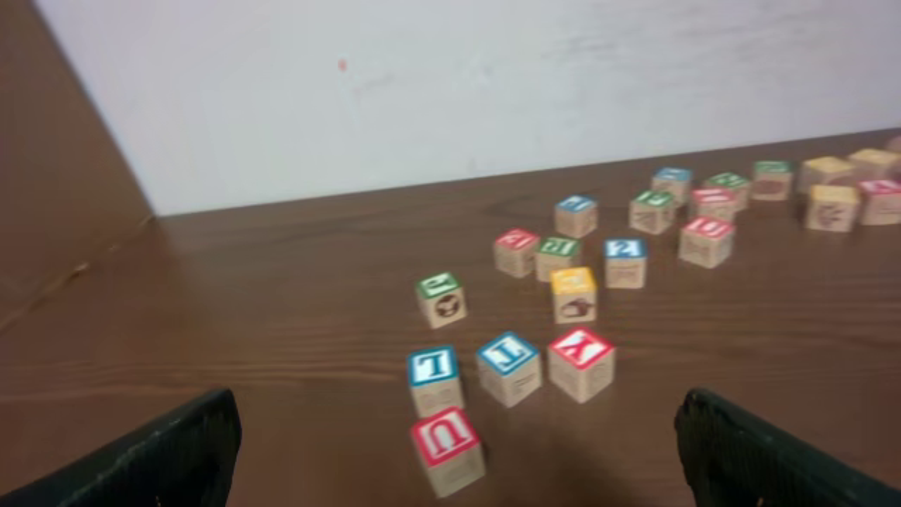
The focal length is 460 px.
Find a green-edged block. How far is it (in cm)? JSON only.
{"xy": [439, 283], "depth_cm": 37.1}
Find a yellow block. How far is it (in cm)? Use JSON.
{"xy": [570, 280], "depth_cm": 34.8}
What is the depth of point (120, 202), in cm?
63.9
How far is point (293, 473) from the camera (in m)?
0.278
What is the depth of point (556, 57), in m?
0.537
